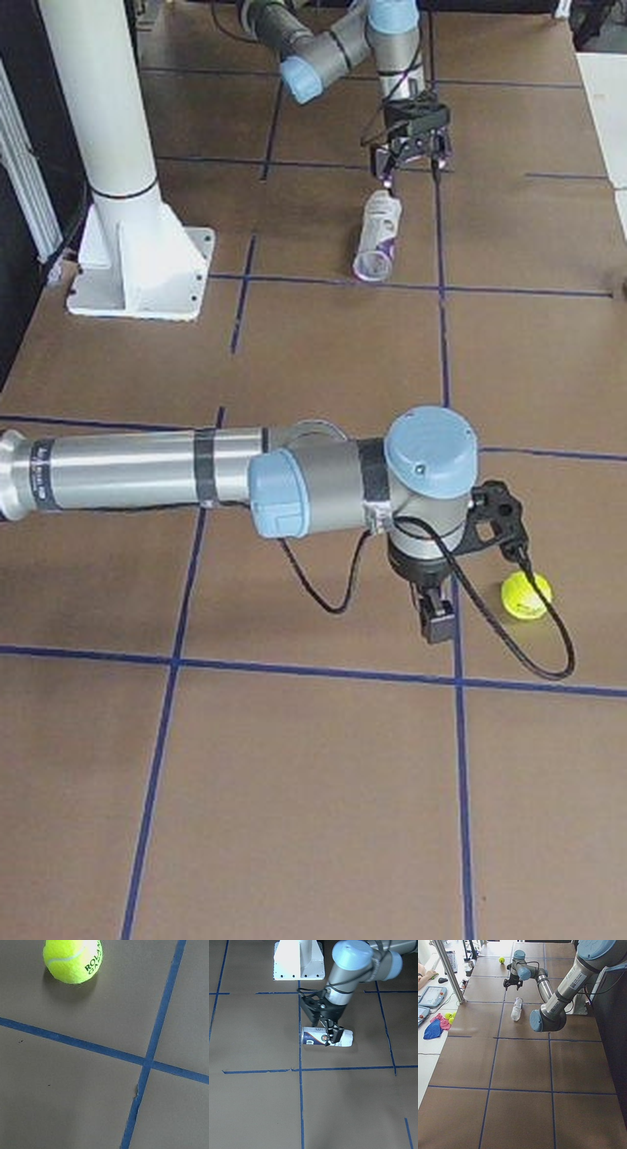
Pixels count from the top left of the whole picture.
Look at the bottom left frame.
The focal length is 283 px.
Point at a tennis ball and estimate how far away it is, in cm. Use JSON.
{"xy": [72, 951], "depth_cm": 29.6}
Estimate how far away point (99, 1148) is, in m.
0.345
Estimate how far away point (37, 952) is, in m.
0.363
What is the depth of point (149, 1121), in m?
0.346
